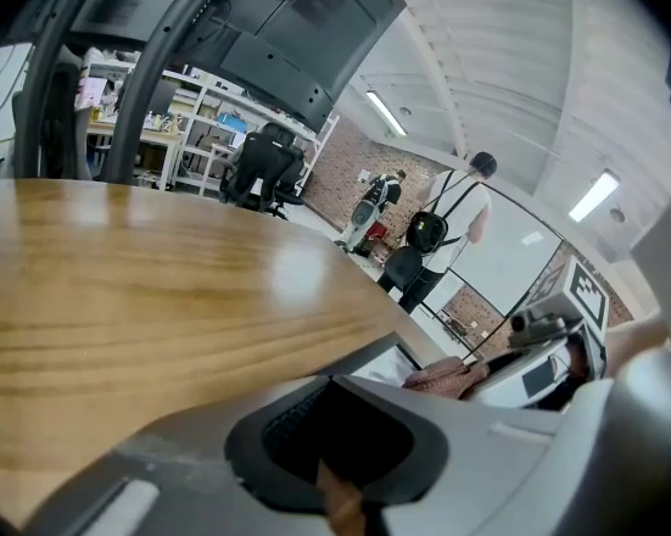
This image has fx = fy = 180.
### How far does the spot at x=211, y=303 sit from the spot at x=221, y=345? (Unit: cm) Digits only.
4.0

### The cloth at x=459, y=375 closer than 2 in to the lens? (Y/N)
N

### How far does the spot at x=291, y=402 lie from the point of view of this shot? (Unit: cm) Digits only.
7.0

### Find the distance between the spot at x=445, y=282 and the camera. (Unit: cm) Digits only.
289.1

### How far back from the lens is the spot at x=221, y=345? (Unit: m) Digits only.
0.106

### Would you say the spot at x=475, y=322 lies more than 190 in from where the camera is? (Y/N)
N

